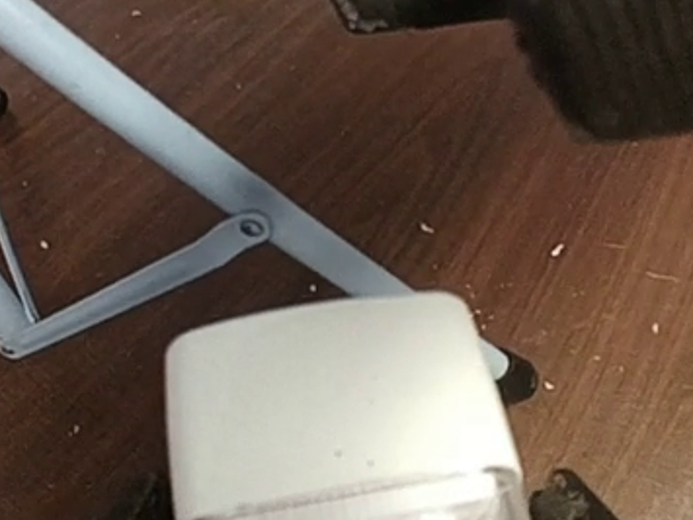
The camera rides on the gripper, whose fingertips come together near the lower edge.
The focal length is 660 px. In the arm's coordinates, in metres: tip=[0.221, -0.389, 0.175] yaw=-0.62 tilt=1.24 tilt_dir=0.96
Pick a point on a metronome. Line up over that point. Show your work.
Metronome: at (344, 460)
Where the gripper would land: (357, 508)
Error right in the image ~ 0.000 m
Error up in the image ~ -0.005 m, after correcting for the viewing angle (in raw pixels, the point is above the landing spot)
Image right, in the arm's axes = (cos(yaw), sin(yaw)) = (cos(-0.62), sin(-0.62)) = (0.814, -0.581)
Image up, in the arm's axes = (-sin(yaw), cos(yaw)) = (0.581, 0.814)
Move = error right * image right + error up * image up = 0.000 * (0.814, -0.581) + (-0.005) * (0.581, 0.814) = (-0.003, -0.004) m
New position = tip + move = (0.221, -0.389) + (-0.003, -0.004) = (0.218, -0.393) m
Length of the move = sqrt((-0.003)**2 + (-0.004)**2) = 0.005 m
Lined up to begin with (within 0.02 m)? 0.005 < 0.02, so yes
